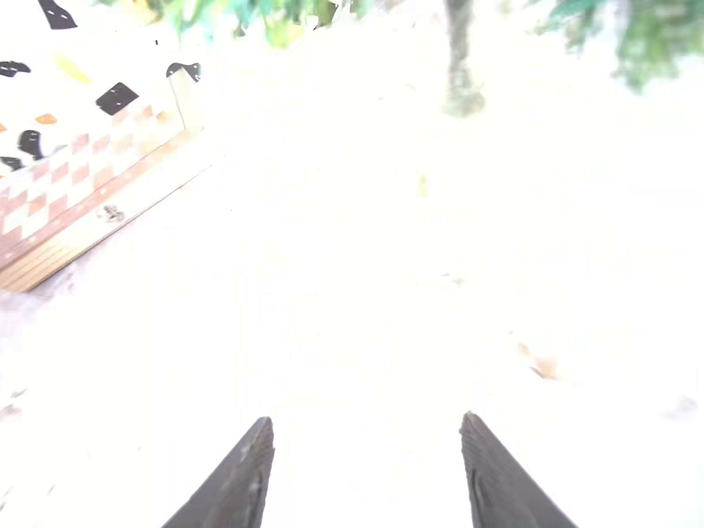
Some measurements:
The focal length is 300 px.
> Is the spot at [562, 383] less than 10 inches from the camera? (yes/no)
Yes
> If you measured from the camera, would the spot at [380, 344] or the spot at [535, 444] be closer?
The spot at [535, 444]
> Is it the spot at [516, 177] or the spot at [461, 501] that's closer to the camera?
The spot at [461, 501]
